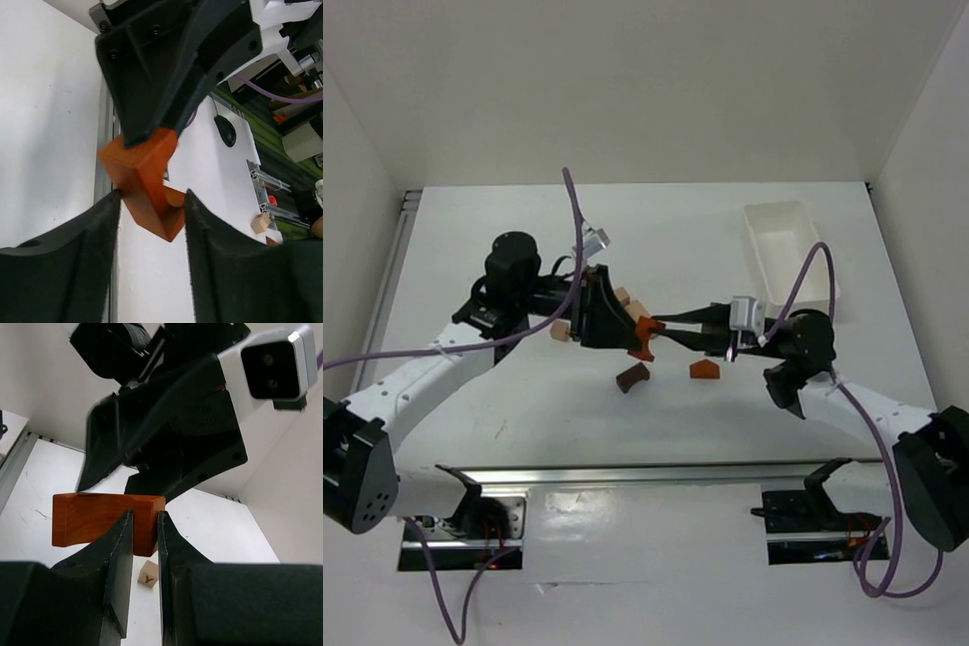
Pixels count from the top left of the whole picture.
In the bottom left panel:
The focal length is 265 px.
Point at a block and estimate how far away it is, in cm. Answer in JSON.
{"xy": [90, 518], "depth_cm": 16.2}
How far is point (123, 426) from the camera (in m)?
0.187
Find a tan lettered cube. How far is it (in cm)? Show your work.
Location: (149, 573)
Edge pixels: (144, 585), (155, 563)
Apparent span = sqrt((155 - 144)^2 + (585 - 563)^2) = 25 px
True span: about 4.3 cm
Depth = focal length * true span / apparent span = 265 * 4.3 / 25 = 45.6 cm
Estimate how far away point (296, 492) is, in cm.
74.7
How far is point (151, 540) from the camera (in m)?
0.147
